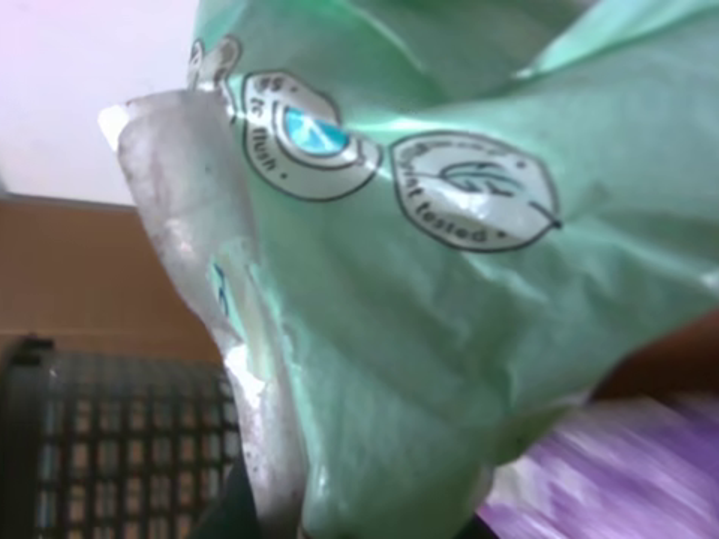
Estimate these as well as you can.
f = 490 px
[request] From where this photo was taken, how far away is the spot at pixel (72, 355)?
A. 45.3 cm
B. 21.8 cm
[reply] A
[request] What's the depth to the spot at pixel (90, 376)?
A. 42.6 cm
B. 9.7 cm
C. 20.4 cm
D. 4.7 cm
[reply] A
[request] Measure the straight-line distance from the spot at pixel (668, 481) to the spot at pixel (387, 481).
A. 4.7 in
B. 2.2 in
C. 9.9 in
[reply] A
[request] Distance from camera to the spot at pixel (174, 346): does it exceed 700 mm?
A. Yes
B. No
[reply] A
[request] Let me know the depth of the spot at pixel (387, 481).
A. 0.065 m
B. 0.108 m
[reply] A
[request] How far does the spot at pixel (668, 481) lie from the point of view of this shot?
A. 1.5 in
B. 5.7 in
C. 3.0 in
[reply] B
